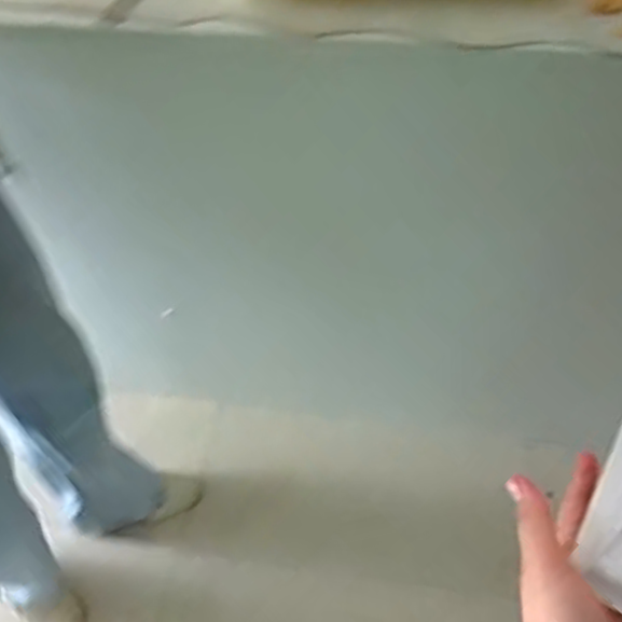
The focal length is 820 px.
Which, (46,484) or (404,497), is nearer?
(46,484)

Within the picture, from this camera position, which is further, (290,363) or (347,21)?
(290,363)

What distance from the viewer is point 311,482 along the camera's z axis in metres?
1.696

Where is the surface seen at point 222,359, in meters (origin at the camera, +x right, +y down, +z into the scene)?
(-0.168, 0.092, 1.591)

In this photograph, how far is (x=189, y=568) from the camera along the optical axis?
1498 mm

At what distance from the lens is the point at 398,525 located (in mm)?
1679

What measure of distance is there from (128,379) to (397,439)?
21.04 inches

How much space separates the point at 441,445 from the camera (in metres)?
1.581

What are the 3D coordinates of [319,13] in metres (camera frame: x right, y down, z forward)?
(0.009, -0.317, 0.865)

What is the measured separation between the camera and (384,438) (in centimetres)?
161.4

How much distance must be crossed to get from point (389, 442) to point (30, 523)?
2.224 ft

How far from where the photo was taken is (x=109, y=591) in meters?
1.499

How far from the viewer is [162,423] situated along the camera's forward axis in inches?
66.19

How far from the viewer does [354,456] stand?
1.650 meters

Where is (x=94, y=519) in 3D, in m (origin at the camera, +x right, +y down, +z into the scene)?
(-0.388, 0.373, 1.516)

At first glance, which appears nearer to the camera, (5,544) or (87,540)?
(5,544)

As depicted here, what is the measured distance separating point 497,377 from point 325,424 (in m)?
0.371

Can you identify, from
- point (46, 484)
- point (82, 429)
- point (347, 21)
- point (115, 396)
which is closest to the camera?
point (347, 21)

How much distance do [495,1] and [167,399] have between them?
107.9cm

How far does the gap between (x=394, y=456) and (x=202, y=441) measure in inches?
15.38

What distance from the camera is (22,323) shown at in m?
1.089

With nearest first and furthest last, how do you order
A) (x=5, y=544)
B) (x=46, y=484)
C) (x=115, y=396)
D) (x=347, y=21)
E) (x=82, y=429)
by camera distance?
(x=347, y=21), (x=5, y=544), (x=82, y=429), (x=46, y=484), (x=115, y=396)

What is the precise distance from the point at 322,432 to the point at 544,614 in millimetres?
1229
